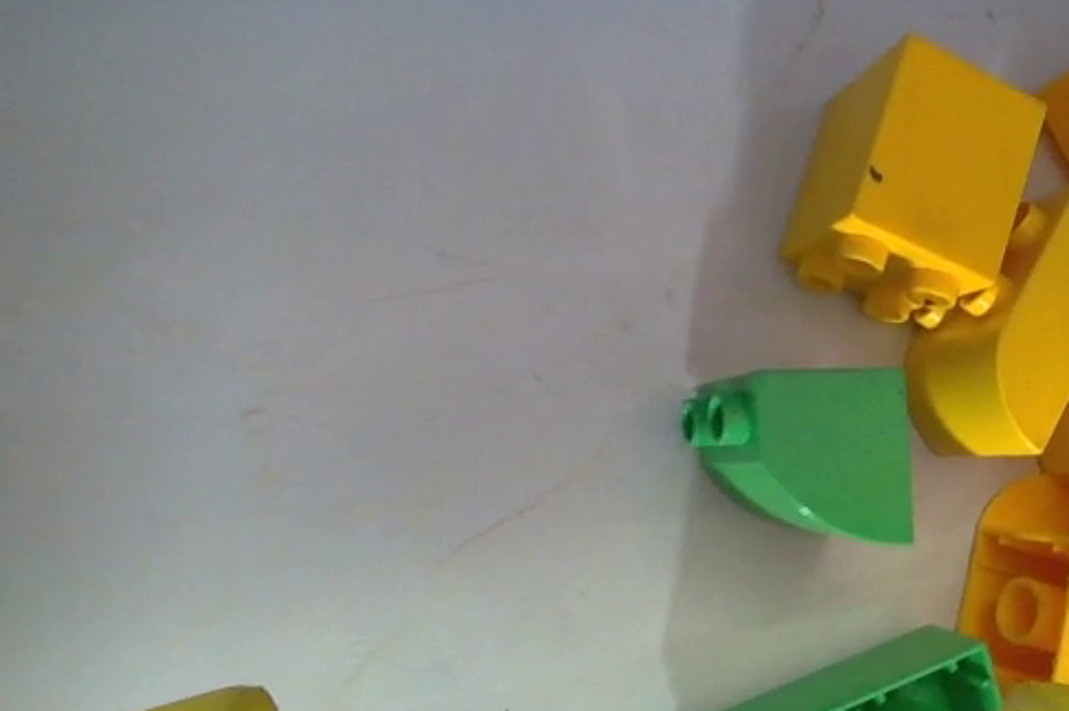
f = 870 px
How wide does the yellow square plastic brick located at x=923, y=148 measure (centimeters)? 4.3 centimeters.
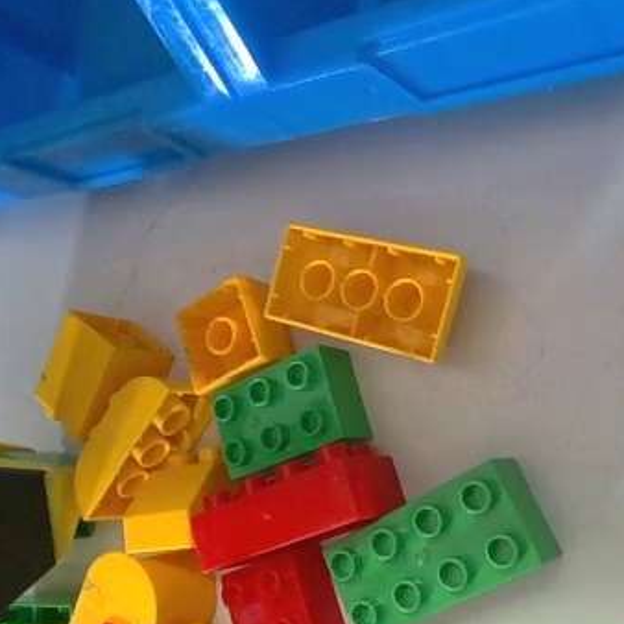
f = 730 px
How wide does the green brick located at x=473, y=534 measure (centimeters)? 3.1 centimeters.
